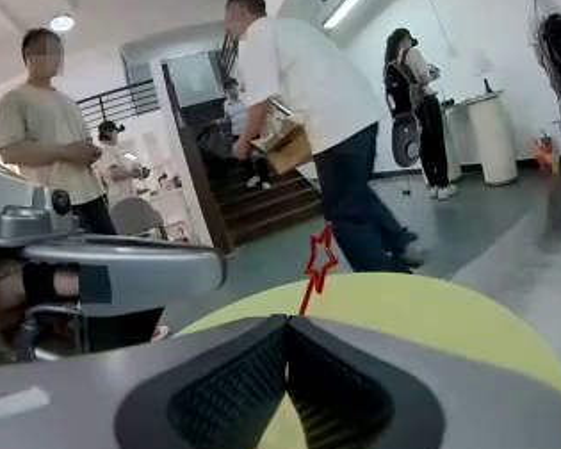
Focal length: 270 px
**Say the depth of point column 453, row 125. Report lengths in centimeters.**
about 232 centimeters

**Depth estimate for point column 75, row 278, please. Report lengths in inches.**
about 4 inches

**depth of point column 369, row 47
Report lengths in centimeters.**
about 294 centimeters

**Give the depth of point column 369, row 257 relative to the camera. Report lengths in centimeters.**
about 102 centimeters

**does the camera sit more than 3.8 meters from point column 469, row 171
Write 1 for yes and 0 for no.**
0

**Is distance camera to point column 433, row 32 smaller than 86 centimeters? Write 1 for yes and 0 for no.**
0

